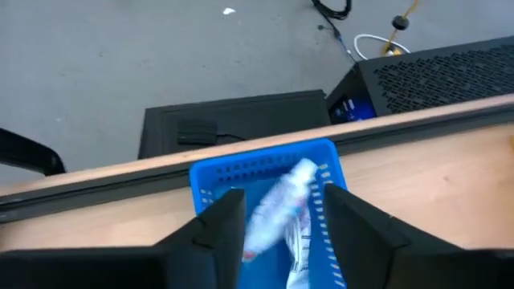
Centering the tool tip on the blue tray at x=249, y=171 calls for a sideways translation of 2 cm to the left.
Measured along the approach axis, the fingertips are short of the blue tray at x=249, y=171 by 10 cm.
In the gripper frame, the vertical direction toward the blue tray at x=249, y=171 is down.
